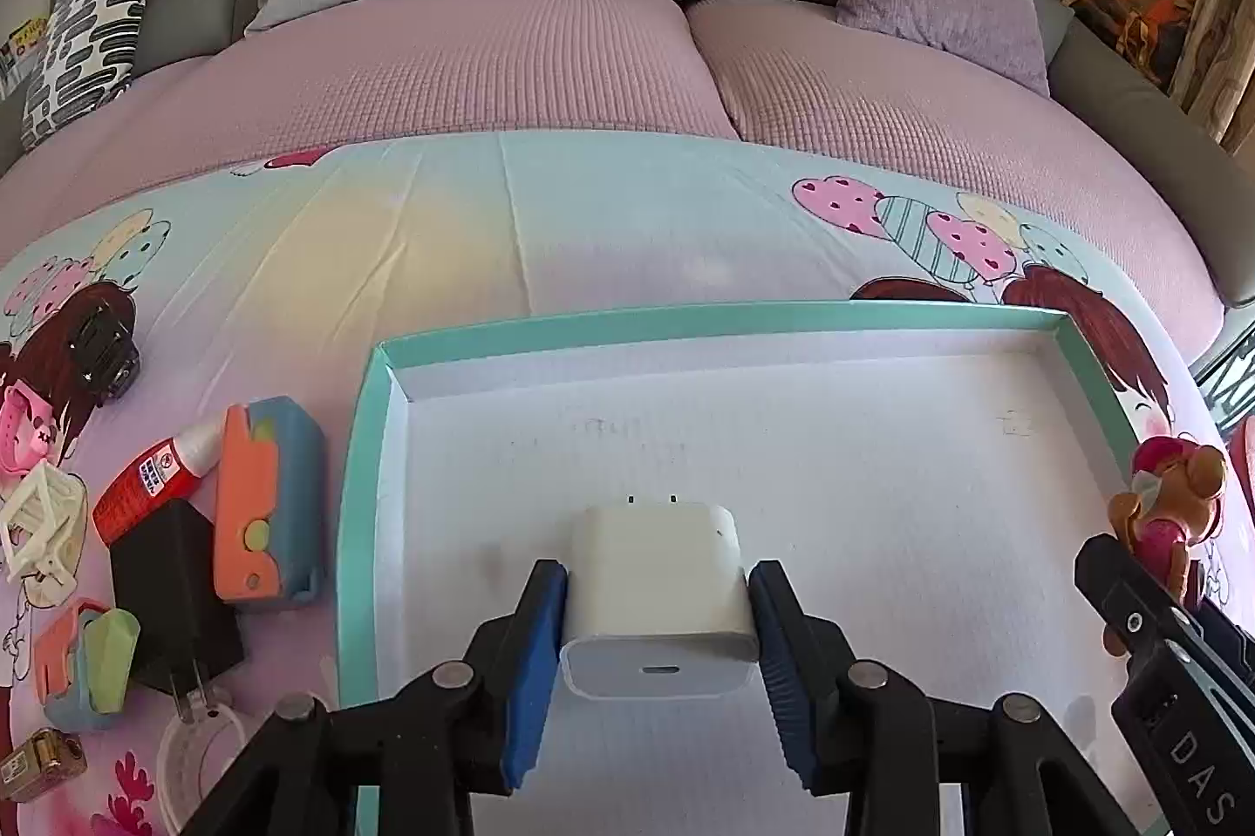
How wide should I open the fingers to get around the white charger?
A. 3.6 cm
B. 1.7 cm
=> A
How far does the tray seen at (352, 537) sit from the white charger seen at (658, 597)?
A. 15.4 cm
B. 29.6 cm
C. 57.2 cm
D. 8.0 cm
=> D
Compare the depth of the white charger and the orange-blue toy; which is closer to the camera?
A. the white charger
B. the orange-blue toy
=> A
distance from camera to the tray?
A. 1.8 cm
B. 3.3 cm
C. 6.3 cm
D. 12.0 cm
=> D
